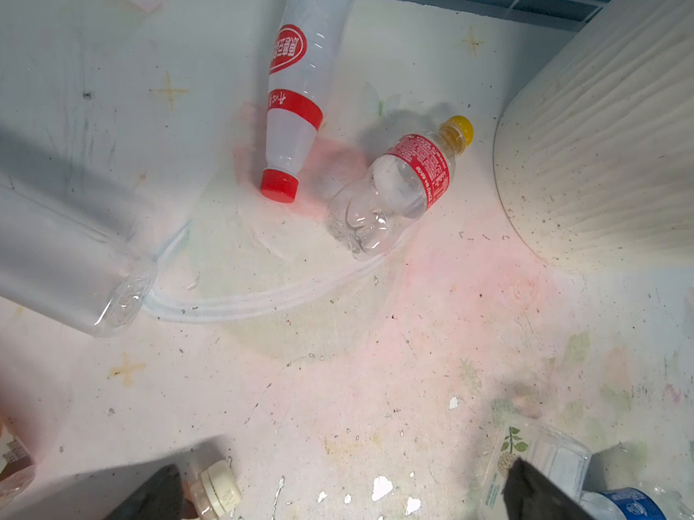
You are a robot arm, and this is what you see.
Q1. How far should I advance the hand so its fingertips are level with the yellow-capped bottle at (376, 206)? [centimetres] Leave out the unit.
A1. 21.6

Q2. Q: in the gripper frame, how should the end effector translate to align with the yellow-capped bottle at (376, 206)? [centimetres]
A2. 2.7 to the right and 1.3 up

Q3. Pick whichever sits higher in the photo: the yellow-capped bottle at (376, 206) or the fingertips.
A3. the yellow-capped bottle at (376, 206)

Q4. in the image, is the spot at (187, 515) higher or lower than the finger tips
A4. lower

